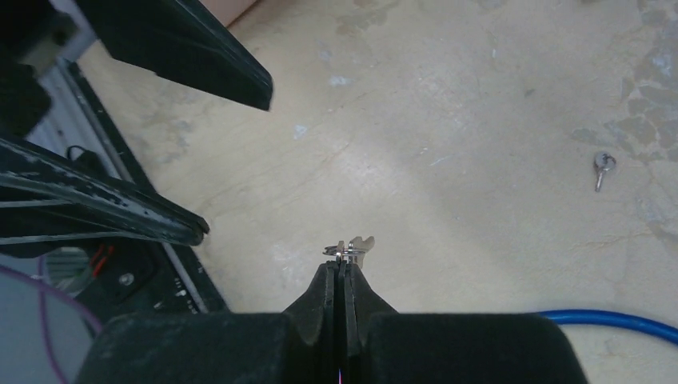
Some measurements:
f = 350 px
Is the separation between point (218, 158) and the camera under 30 centimetres?
Answer: no
At what distance from the camera does point (554, 134) appear?
Answer: Its depth is about 31.5 centimetres.
Depth-wise, point (289, 54) or point (424, 303): which comes first?
Answer: Looks like point (424, 303).
